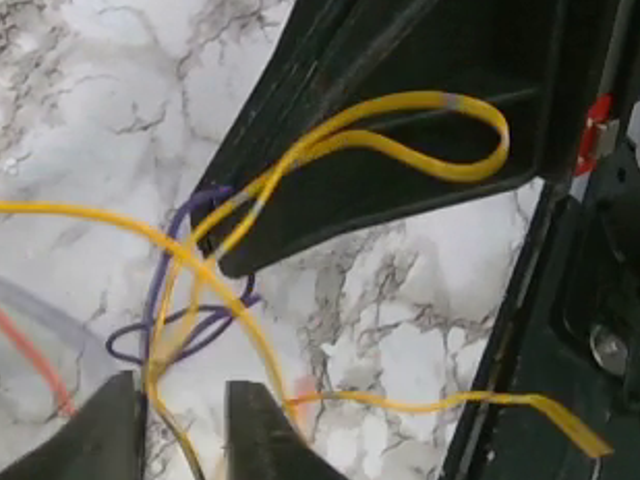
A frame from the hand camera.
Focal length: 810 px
depth to the surface at [235, 13]: 0.401 metres
excess range of the surface at [326, 276] relative to the surface at [597, 92]: 0.173 metres
estimated depth of the surface at [551, 447]: 0.405 metres
depth to the surface at [100, 458]: 0.100 metres
